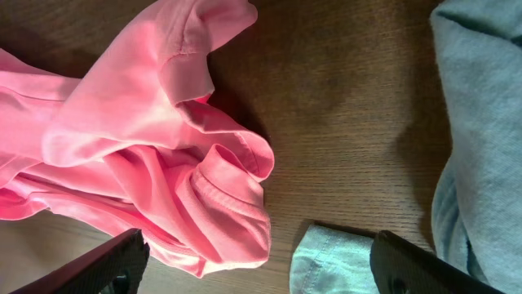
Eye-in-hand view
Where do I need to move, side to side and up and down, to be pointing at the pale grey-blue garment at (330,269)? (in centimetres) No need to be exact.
right 5 cm, then down 7 cm
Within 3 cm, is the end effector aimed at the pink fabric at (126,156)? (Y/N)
N
